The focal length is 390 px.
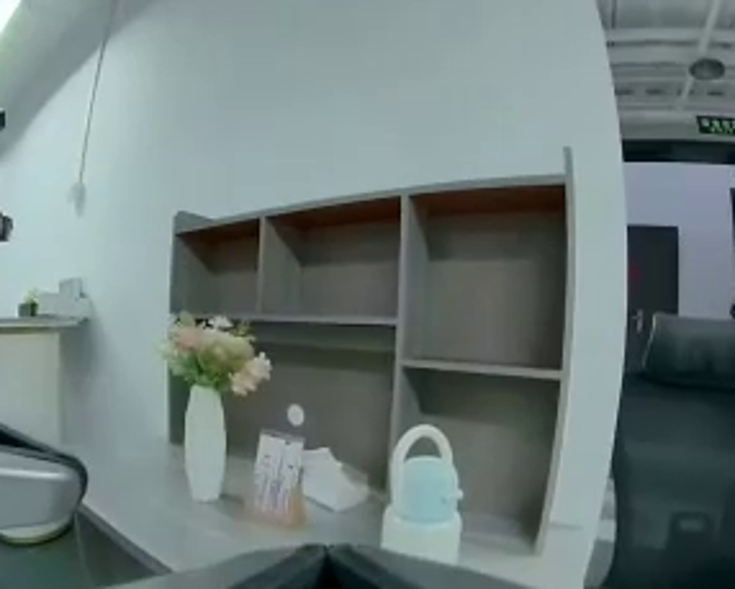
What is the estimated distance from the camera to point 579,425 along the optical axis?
0.595 meters

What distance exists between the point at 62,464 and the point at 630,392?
0.988 m

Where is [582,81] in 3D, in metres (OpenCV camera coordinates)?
(0.395, -0.400, 0.650)

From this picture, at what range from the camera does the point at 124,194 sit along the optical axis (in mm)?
1326

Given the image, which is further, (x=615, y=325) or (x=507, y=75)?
(x=507, y=75)

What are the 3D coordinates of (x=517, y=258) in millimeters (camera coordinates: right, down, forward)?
(262, -67, 670)

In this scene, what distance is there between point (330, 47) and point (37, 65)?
3.034 meters

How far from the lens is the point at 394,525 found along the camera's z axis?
349 mm

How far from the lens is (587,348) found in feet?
1.995

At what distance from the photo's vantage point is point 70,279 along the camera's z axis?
4.693 feet

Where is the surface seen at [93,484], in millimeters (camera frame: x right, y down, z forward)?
(-525, 351, 575)

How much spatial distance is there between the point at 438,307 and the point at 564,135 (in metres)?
0.389

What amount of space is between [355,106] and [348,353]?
0.556m

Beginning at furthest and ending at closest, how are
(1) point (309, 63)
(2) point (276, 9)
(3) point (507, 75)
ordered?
(2) point (276, 9) > (1) point (309, 63) > (3) point (507, 75)

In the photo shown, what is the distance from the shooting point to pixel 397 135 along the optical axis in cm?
81.0

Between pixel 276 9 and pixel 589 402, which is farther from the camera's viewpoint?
pixel 276 9

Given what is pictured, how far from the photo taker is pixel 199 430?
0.599 m

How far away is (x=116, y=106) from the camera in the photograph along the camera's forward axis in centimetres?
146.0

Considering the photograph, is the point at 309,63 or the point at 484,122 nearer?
the point at 484,122

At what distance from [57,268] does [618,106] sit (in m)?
3.763

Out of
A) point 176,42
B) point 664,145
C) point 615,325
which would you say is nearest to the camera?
point 615,325

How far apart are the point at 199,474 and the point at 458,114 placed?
83.8 centimetres

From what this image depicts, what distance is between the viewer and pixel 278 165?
37.57 inches
